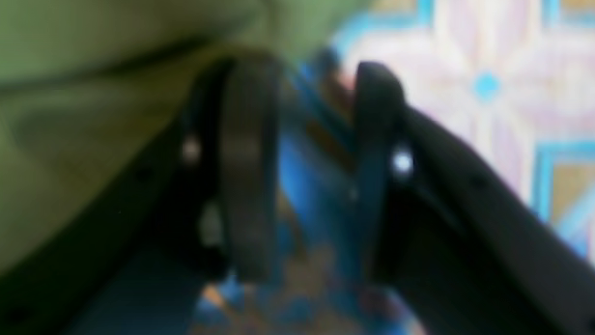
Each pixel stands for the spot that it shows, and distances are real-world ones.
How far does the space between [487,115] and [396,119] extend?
0.052m

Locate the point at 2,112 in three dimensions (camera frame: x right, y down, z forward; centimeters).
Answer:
(-7.0, -1.3, 12.5)

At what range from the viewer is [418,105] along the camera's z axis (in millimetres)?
133

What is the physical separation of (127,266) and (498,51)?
0.104 m

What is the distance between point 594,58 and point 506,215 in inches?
3.16

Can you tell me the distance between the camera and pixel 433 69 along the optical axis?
131mm

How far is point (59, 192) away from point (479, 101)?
106 millimetres

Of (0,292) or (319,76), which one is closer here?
(0,292)

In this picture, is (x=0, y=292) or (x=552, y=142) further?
(x=552, y=142)

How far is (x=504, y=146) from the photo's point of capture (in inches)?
5.31

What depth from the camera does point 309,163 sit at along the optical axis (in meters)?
0.136

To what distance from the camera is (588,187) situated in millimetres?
137

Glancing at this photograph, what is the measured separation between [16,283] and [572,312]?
6.5cm

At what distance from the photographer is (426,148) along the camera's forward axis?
0.285 ft

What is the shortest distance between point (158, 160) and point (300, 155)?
0.053 m

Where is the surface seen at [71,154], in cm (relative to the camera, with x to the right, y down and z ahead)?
(-5.4, -0.3, 12.7)

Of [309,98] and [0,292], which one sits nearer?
[0,292]

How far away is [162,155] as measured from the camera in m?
0.088

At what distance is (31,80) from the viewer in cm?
12.3

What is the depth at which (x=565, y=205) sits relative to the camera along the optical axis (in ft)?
0.451

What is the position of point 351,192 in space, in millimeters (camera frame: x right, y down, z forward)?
(14, 6, 137)
